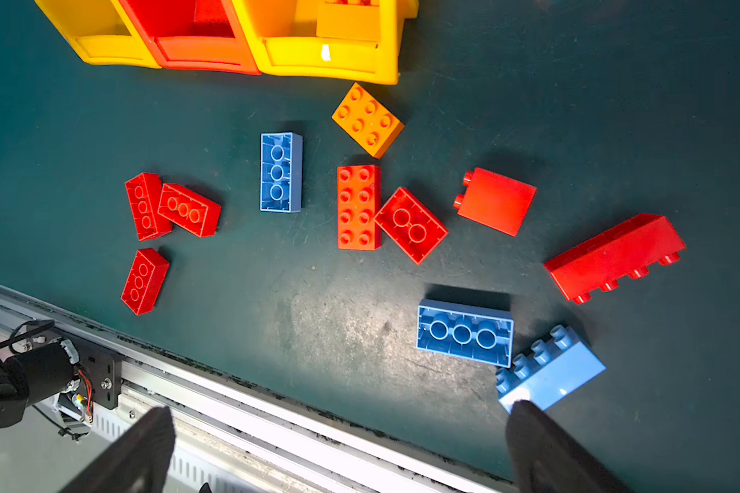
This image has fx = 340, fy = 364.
Which of the blue brick at x=560, y=365 or the orange brick at x=364, y=118 leaves more empty space between itself and the bottom of the image?
the orange brick
From the camera's view, does putting your hand on the right side of the blue brick at x=560, y=365 and pushing move the blue brick at x=560, y=365 toward the orange brick at x=364, y=118?
yes
If a tool sits on the right side of the blue brick at x=560, y=365 in the camera's view and pushes it sideways, will the blue brick at x=560, y=365 move away from the gripper?
no
